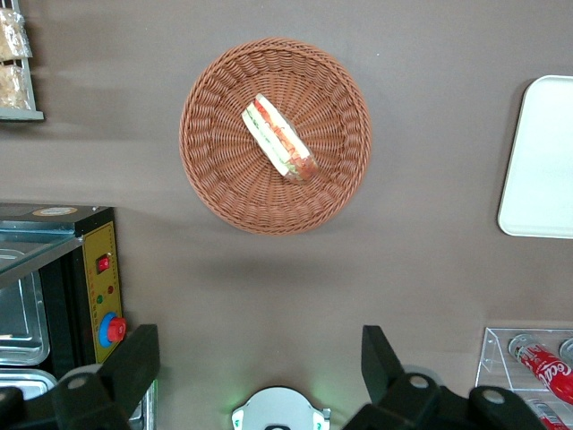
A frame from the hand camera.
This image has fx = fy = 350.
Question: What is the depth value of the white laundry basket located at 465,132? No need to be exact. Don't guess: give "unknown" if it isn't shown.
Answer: unknown

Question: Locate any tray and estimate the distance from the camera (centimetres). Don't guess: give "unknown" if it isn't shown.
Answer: 537,161, 58 cm

